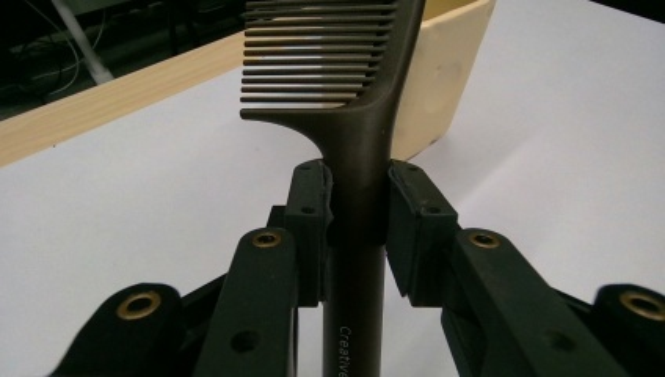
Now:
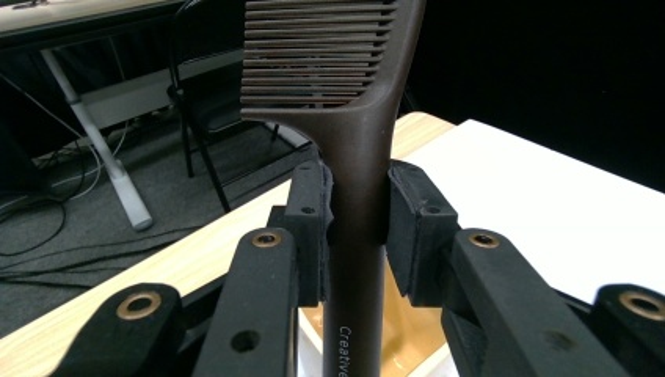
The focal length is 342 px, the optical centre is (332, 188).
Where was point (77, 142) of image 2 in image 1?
[52, 36]
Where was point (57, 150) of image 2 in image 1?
[27, 43]
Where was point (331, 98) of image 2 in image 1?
moved
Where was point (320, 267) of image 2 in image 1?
on the gripper
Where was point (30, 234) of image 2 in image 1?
hidden
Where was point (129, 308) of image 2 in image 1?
on the gripper
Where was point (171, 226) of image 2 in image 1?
hidden
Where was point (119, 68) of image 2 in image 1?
out of view
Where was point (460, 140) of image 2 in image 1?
out of view
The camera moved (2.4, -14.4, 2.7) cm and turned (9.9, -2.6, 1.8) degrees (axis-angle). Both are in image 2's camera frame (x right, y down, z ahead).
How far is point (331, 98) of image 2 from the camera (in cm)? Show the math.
Match in image 1: it moved, so can't triangulate
Depth ≈ 9.8 cm
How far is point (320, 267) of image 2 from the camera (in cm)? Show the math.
Match in image 1: it moves with the camera, so can't triangulate
Depth ≈ 8.2 cm
